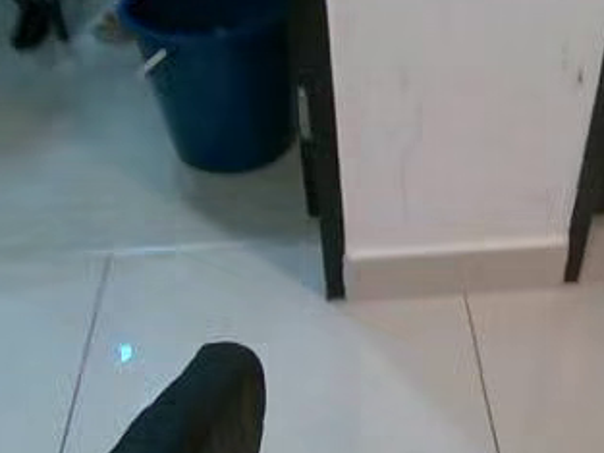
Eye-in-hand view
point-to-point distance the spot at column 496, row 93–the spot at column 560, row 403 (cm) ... 42
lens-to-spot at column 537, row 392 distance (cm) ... 102
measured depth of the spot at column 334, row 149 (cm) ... 100
